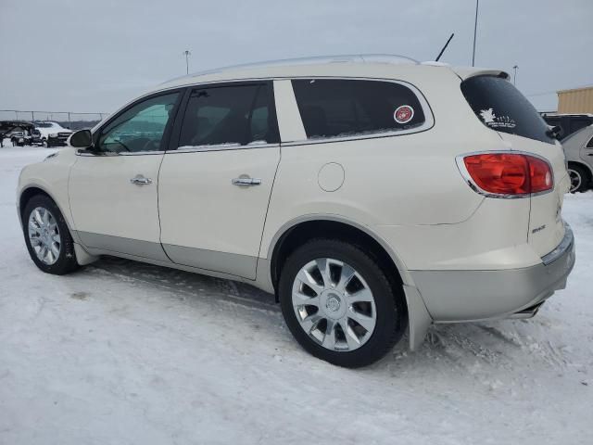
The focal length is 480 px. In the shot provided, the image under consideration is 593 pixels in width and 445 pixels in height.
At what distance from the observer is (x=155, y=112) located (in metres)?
3.74

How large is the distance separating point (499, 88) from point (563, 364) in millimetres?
1738

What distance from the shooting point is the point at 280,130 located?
2984 millimetres

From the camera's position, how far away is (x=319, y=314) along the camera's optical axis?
2.88 m

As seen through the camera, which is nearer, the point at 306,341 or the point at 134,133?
the point at 306,341

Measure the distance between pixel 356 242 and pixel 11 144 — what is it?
106 feet

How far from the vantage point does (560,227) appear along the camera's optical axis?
2.79 meters

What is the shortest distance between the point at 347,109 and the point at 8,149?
27.2 m

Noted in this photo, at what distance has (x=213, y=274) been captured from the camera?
3.45 m

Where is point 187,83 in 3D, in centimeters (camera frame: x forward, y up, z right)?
(357, 104, -82)

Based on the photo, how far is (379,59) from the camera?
2.82m

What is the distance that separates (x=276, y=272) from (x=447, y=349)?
1.23 meters

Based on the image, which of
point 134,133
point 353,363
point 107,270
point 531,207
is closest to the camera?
point 531,207

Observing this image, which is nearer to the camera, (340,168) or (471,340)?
(340,168)

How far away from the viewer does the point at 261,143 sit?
3047 mm

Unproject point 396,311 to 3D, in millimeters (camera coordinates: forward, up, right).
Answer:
(2613, -492, 548)

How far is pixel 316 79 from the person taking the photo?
9.61ft

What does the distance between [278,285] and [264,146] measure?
0.91 m

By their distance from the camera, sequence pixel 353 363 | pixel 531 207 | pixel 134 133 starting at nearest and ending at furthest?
pixel 531 207
pixel 353 363
pixel 134 133

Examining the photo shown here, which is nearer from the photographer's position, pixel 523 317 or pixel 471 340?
pixel 523 317

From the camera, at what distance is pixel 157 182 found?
3.48m

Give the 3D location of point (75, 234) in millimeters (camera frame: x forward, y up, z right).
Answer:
(4215, -103, -1960)

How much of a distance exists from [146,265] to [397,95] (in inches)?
126
